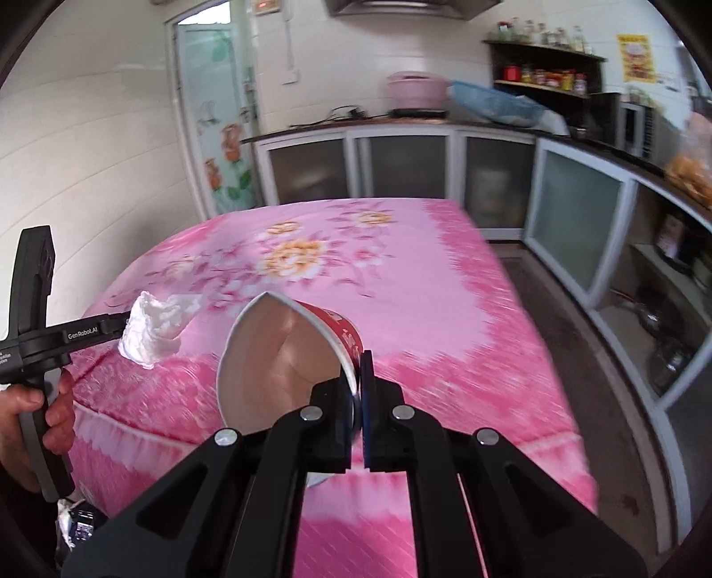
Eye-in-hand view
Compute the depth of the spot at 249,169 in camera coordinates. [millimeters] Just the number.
2181
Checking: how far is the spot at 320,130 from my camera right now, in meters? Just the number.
1.046
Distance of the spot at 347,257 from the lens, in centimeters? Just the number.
47.5
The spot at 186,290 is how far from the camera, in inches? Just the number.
17.0
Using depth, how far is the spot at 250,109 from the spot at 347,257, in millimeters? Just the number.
2322
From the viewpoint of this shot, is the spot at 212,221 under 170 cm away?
yep
